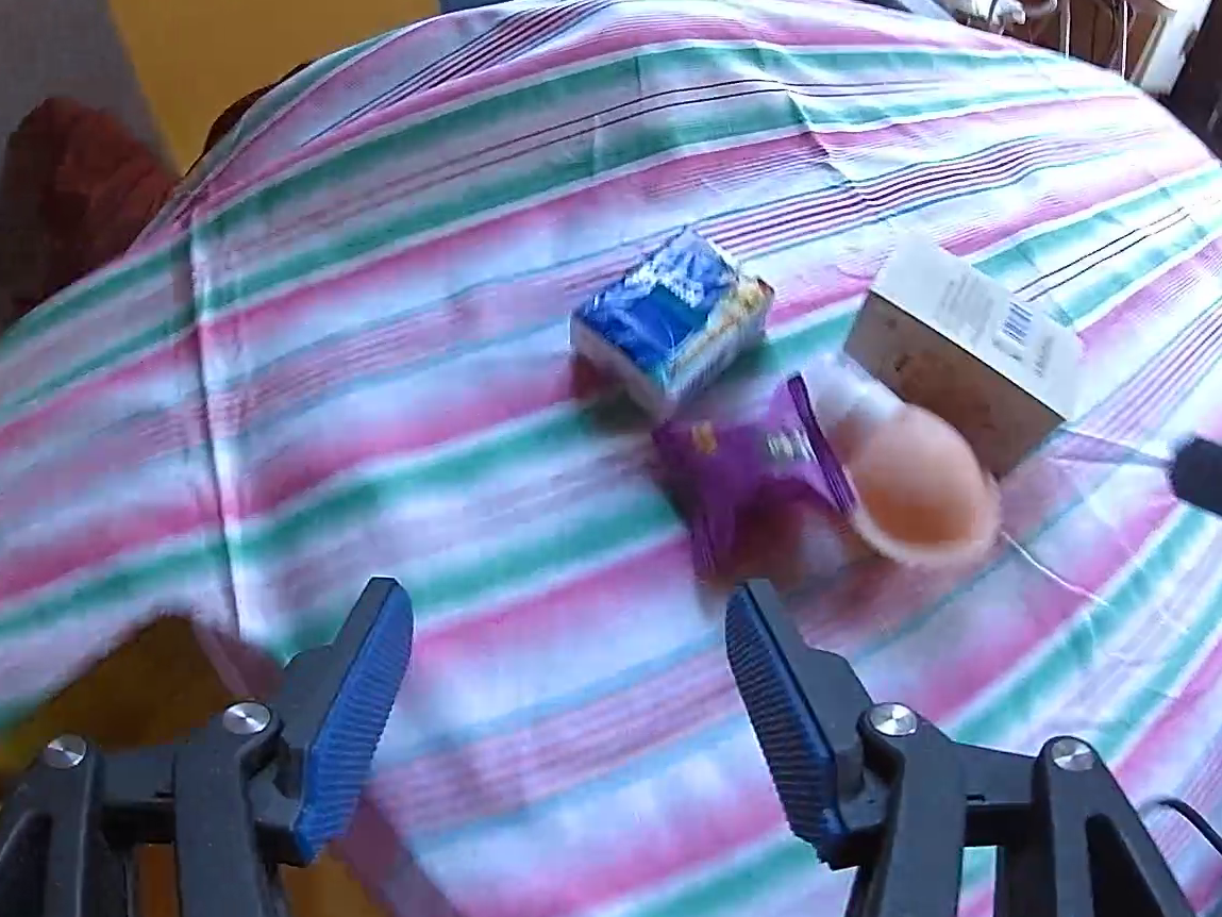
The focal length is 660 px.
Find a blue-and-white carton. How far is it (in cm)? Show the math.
Pixel: (670, 322)
Edge pixels: (630, 268), (719, 374)
Size in the image = sqrt((719 - 630)^2 + (374 - 268)^2) = 138 px
Real size: about 5.6 cm
Depth = focal length * real size / size in the image = 660 * 5.6 / 138 = 26.8 cm
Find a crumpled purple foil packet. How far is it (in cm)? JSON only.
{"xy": [749, 484], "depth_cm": 21.0}
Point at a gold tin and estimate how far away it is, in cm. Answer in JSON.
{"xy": [166, 683], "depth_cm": 18.6}
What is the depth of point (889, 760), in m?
0.067
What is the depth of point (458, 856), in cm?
17.4
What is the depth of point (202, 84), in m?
0.617
